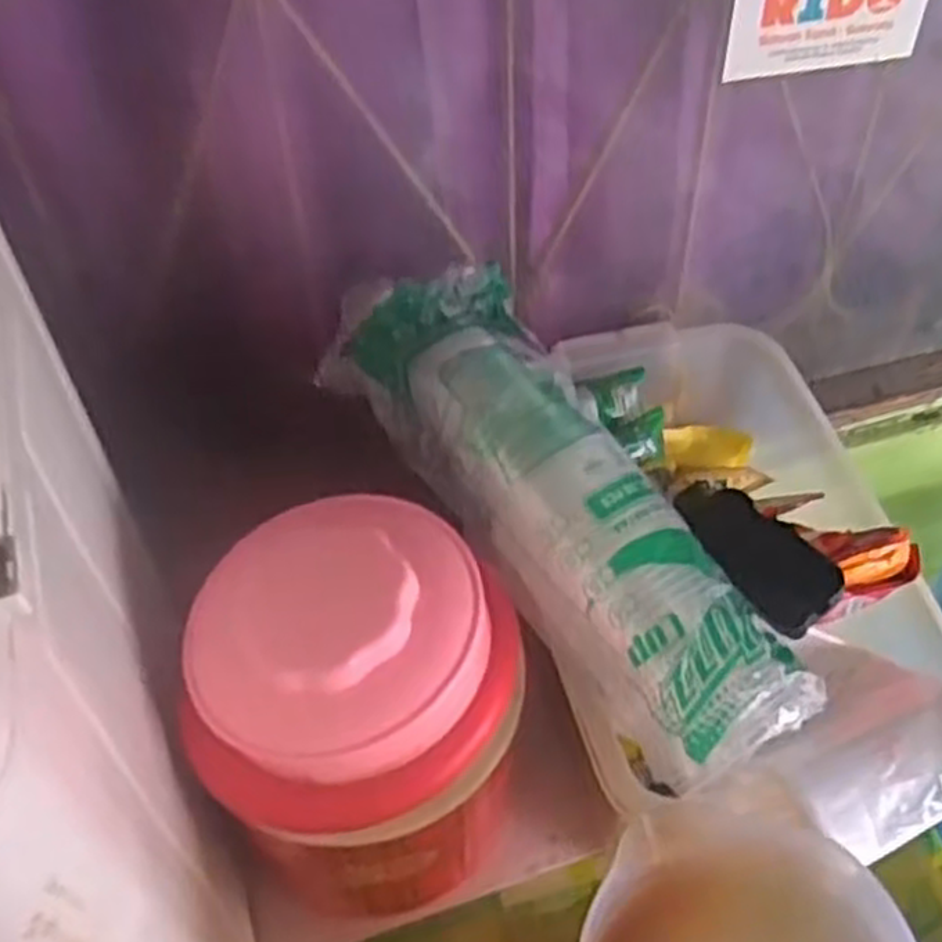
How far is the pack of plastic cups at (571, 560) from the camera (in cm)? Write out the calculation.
Endpoints: (374, 286), (768, 743)
Real span ≈ 34.9 cm
Span in the image = √((768 − 374)² + (743 − 286)²) = 603 px
Focal length ≈ 1030 px
Depth = focal length × real span ÷ span in the image = 1030 × 34.9 ÷ 603 = 59.6 cm
